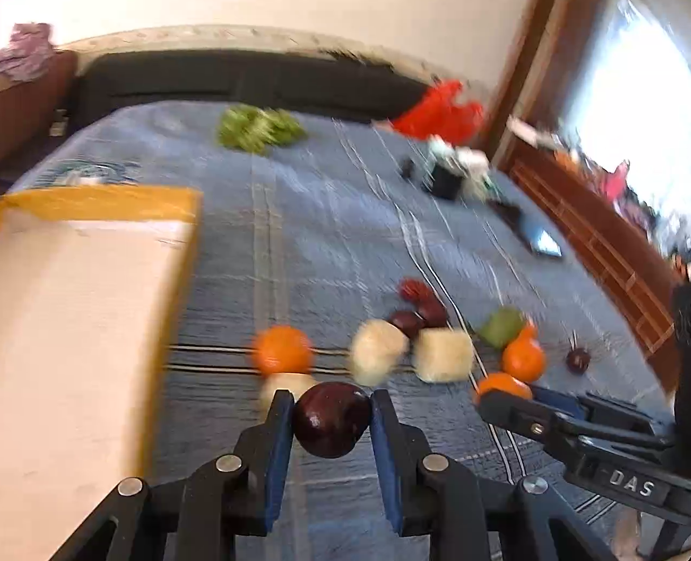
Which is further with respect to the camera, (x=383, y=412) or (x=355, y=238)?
(x=355, y=238)

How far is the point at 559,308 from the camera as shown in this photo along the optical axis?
33.6 cm

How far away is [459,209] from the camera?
1.454ft

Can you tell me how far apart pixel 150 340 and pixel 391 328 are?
0.456 feet

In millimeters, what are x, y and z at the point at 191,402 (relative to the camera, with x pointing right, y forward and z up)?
(-85, 160, -66)

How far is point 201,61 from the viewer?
3.674 ft

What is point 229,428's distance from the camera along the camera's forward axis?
156 millimetres

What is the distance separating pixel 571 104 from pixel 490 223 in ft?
4.407

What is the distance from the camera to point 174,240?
0.838ft

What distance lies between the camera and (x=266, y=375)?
17.4 cm

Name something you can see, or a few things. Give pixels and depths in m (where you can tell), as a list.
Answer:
- dark red plum [331,418]: 0.103 m
- yellow-rimmed white tray [35,339]
- wooden cabinet [598,230]: 0.836 m

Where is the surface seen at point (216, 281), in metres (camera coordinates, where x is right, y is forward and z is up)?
(-0.096, 0.235, 0.000)

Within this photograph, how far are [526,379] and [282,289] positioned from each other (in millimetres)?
201

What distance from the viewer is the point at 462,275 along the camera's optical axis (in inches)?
12.96

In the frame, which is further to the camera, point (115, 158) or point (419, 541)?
point (115, 158)

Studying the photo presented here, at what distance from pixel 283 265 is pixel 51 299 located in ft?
0.626

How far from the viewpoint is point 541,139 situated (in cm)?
107.6

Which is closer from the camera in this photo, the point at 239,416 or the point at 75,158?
the point at 239,416
